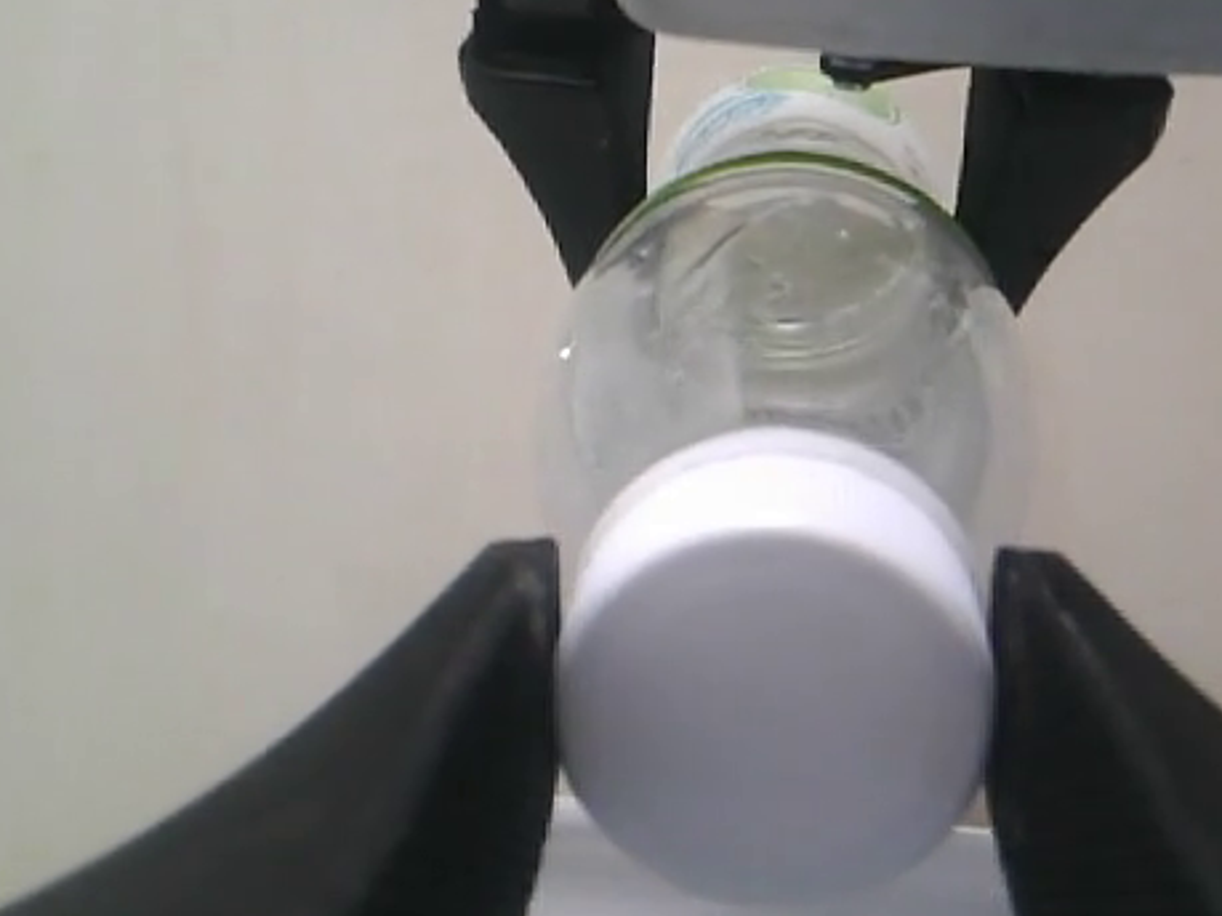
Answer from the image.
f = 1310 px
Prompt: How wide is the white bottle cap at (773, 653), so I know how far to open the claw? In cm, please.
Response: Around 3.0 centimetres, I'd say.

